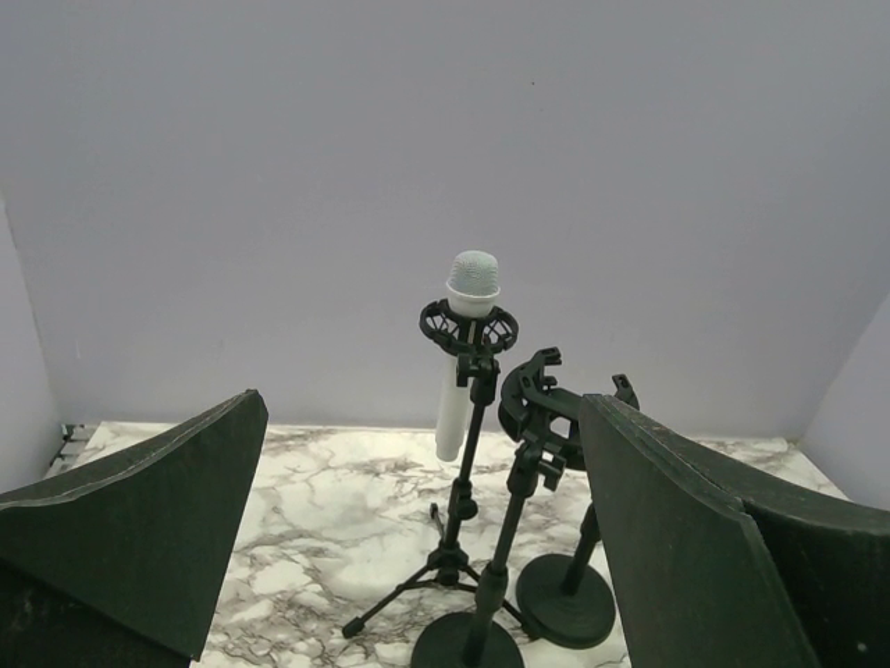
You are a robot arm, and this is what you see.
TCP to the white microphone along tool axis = 26.4 cm
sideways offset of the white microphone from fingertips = right by 3.0 cm
